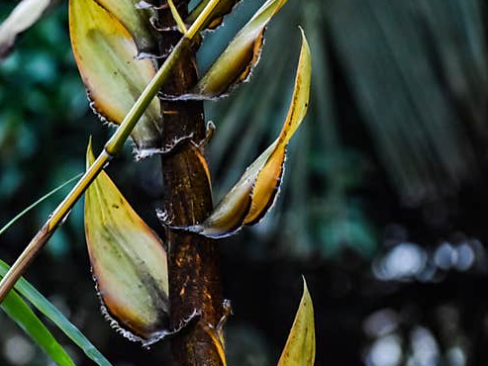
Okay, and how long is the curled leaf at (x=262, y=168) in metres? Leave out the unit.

0.23

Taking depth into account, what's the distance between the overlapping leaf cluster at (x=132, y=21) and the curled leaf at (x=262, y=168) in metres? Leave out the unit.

0.24

